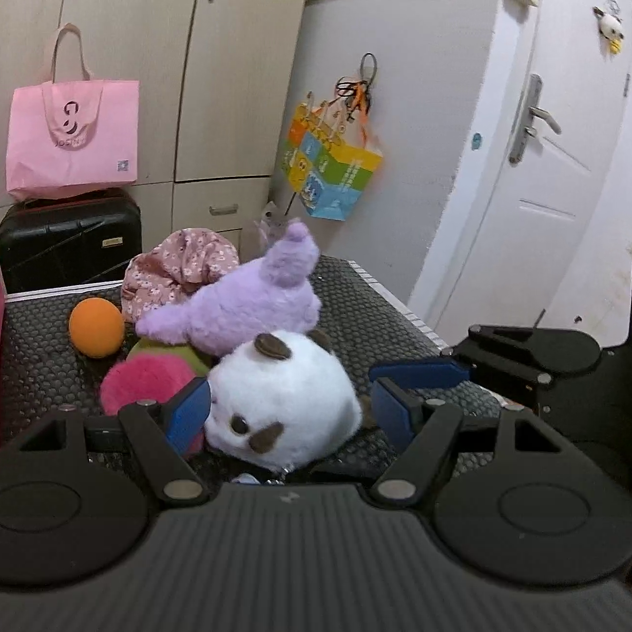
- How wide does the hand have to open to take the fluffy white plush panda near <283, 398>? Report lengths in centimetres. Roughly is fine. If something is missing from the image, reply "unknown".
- approx. 8 centimeters
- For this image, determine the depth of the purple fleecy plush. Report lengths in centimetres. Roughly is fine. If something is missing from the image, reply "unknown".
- approx. 18 centimeters
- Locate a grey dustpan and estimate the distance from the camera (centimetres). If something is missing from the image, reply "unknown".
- unknown
